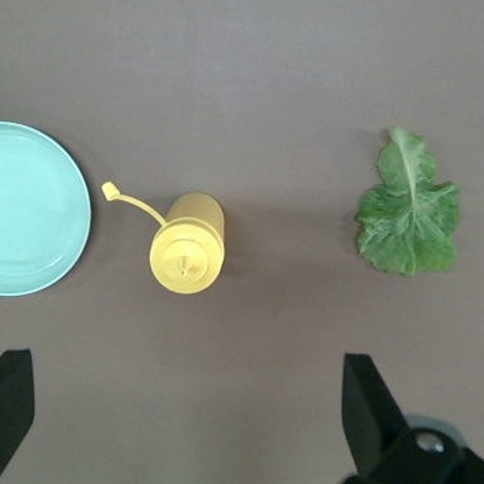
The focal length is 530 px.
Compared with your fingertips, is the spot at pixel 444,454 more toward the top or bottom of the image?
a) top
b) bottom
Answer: b
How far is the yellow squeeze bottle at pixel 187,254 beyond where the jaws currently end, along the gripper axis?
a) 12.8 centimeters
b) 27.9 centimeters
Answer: b
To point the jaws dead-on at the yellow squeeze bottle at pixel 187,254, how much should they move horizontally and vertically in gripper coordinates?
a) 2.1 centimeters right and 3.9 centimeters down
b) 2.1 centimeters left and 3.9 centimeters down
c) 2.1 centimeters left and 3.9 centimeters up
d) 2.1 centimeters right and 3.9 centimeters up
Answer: b
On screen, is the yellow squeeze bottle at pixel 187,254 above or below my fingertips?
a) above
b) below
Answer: a
